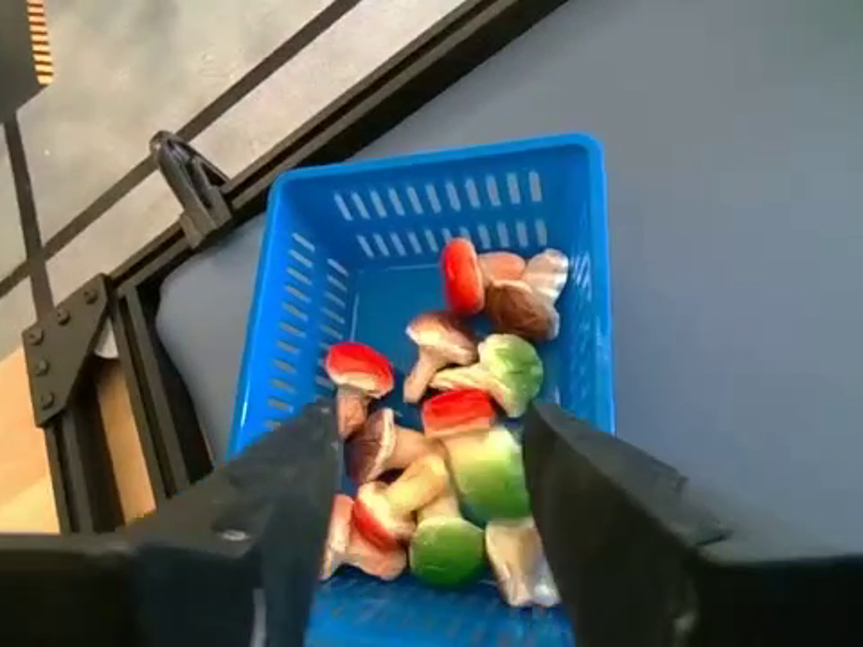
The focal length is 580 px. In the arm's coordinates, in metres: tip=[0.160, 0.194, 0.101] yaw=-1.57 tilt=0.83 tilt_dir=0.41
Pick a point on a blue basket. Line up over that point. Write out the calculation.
Blue basket: at (396, 187)
Going straight down, the gripper lands at: (522, 495)
Gap right in the picture ≈ -0.022 m
Gap up in the picture ≈ 0.097 m
Picture right, in the arm's axes = (cos(yaw), sin(yaw)) = (cos(-1.57), sin(-1.57)) = (0.001, -1.000)
Picture up, in the arm's axes = (-sin(yaw), cos(yaw)) = (1.000, 0.001)
Move = gap right × picture right + gap up × picture up = -0.022 × (0.001, -1.000) + 0.097 × (1.000, 0.001) = (0.097, 0.022) m
Target = tip + move = (0.160, 0.194) + (0.097, 0.022) = (0.257, 0.216) m
Distance to move = √(0.097² + 0.022²) = 0.099 m
Already lined up (within 0.02 m)? 0.099 ≥ 0.02, so no
